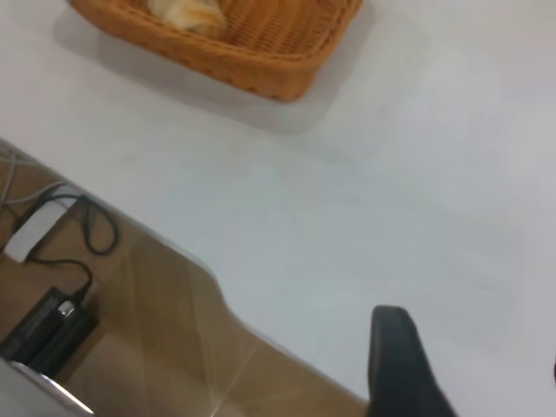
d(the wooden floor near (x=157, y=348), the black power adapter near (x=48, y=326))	25.7 cm
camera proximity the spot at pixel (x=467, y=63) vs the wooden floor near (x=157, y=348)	The spot at pixel (x=467, y=63)
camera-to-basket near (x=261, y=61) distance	42.4 cm
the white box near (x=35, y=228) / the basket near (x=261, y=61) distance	112.4 cm
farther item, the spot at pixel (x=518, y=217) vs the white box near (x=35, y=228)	The white box near (x=35, y=228)
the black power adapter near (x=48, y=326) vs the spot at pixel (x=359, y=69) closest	The spot at pixel (x=359, y=69)
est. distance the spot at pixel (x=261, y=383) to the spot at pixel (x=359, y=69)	89.0 cm
